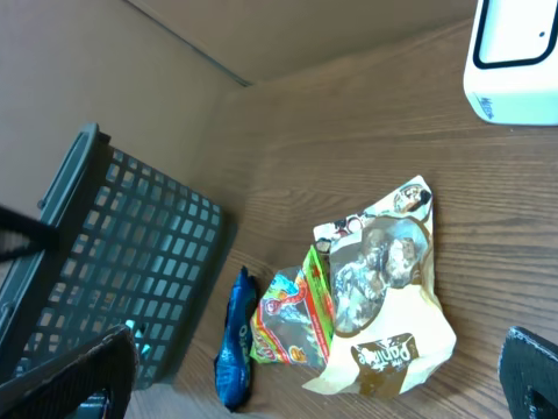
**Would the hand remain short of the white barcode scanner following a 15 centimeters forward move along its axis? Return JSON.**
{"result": true}

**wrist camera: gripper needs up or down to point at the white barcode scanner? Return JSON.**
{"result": "up"}

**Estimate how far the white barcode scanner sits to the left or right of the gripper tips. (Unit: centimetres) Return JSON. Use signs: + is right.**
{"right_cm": 18.0}

